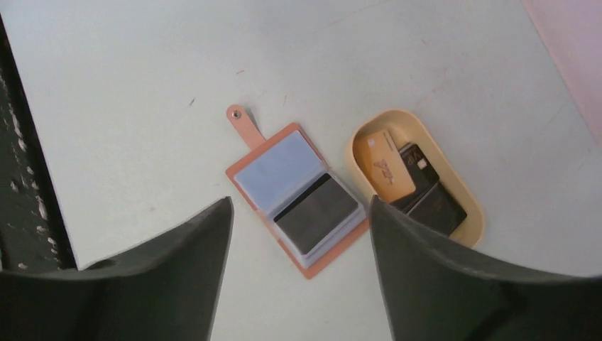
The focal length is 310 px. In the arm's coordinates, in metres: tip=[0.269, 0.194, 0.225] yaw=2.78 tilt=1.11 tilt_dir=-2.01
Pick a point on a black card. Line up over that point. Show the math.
Black card: pixel (324, 205)
Spot straight below the gripper: (272, 222)
Offset right in the image ≈ 0.058 m
Offset up in the image ≈ 0.020 m
Image right, in the arm's axes = (cos(yaw), sin(yaw)) = (cos(2.78), sin(2.78)) = (-0.935, 0.354)
Image up, in the arm's axes = (-sin(yaw), cos(yaw)) = (-0.354, -0.935)
Move = offset right * image right + offset up * image up = 0.058 * (-0.935, 0.354) + 0.020 * (-0.354, -0.935) = (-0.061, 0.002) m
Target = tip + move = (0.269, 0.194) + (-0.061, 0.002) = (0.208, 0.196) m
Length of the move = sqrt((-0.061)^2 + 0.002^2) = 0.061 m
Lined up before the move (within 0.02 m)? 0.061 >= 0.02, so no
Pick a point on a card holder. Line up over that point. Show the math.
Card holder: pixel (306, 206)
Spot straight below the gripper: (272, 222)
Offset right in the image ≈ 0.037 m
Offset up in the image ≈ 0.018 m
Image right, in the arm's axes = (cos(yaw), sin(yaw)) = (cos(2.78), sin(2.78)) = (-0.935, 0.354)
Image up, in the arm's axes = (-sin(yaw), cos(yaw)) = (-0.354, -0.935)
Move = offset right * image right + offset up * image up = 0.037 * (-0.935, 0.354) + 0.018 * (-0.354, -0.935) = (-0.041, -0.004) m
Target = tip + move = (0.269, 0.194) + (-0.041, -0.004) = (0.228, 0.190) m
Length of the move = sqrt((-0.041)^2 + (-0.004)^2) = 0.041 m
Lined up before the move (within 0.02 m)? 0.041 >= 0.02, so no
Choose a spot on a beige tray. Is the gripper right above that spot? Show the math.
Beige tray: pixel (395, 120)
Spot straight below the gripper: (272, 222)
Offset right in the image ≈ 0.151 m
Offset up in the image ≈ 0.128 m
Image right, in the arm's axes = (cos(yaw), sin(yaw)) = (cos(2.78), sin(2.78)) = (-0.935, 0.354)
Image up, in the arm's axes = (-sin(yaw), cos(yaw)) = (-0.354, -0.935)
Move = offset right * image right + offset up * image up = 0.151 * (-0.935, 0.354) + 0.128 * (-0.354, -0.935) = (-0.186, -0.066) m
Target = tip + move = (0.269, 0.194) + (-0.186, -0.066) = (0.083, 0.128) m
Length of the move = sqrt((-0.186)^2 + (-0.066)^2) = 0.197 m
Lined up (within 0.02 m)? 0.197 >= 0.02, so no
